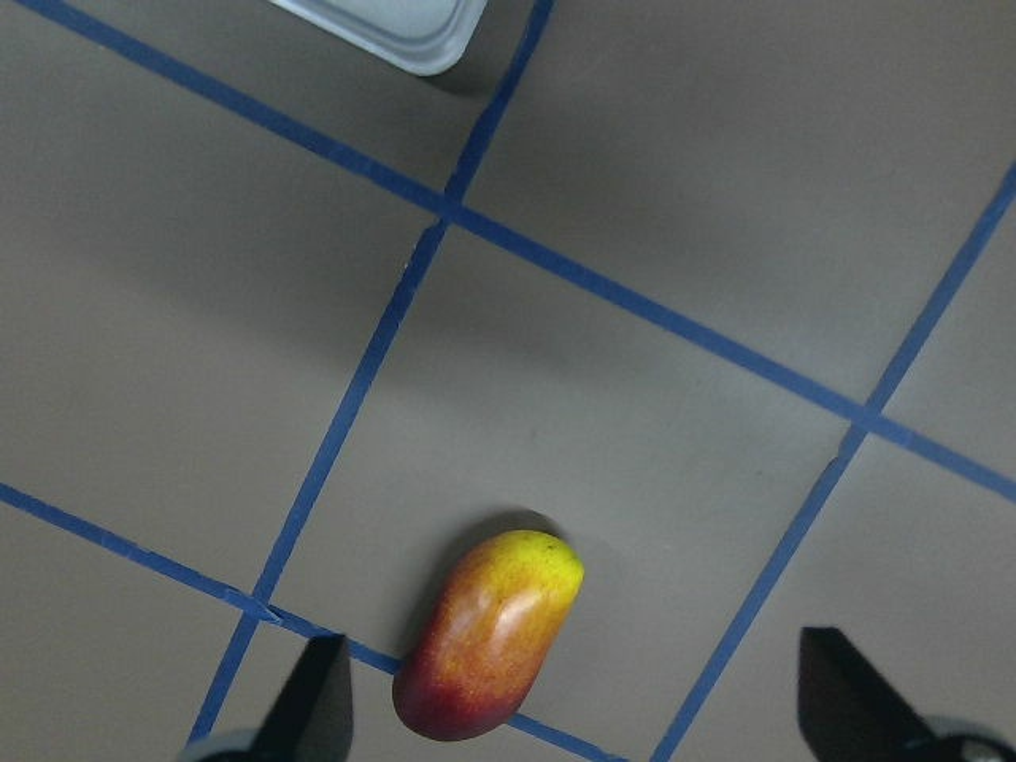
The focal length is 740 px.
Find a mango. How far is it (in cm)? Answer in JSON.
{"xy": [467, 675], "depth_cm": 34.4}
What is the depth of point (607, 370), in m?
0.370
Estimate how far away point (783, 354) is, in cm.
36.8
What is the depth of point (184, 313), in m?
0.365
